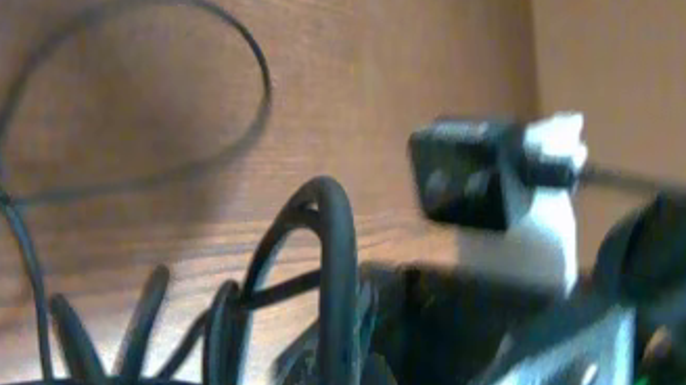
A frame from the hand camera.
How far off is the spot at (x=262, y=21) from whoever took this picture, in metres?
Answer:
0.423 m
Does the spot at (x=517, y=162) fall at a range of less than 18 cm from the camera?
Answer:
nope
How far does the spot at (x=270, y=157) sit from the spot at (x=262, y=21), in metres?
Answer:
0.086 m
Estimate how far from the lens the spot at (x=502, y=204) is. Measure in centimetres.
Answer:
26.3 cm
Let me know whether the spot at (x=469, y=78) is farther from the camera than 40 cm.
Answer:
yep
